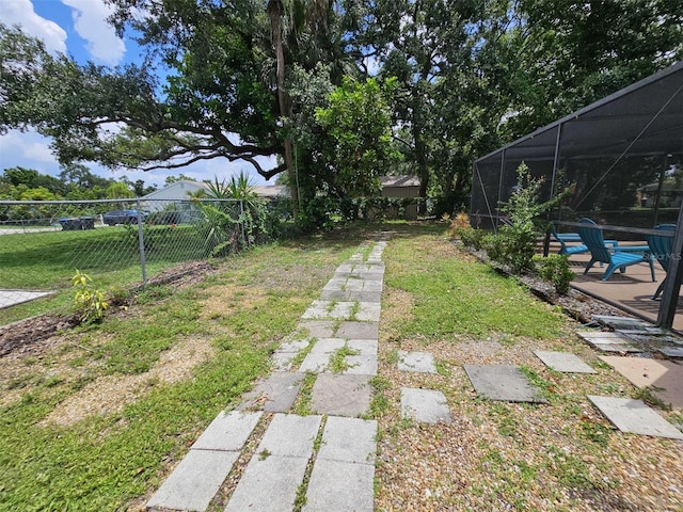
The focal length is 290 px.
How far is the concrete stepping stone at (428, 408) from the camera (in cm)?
187.6
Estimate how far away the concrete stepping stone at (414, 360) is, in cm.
239.5
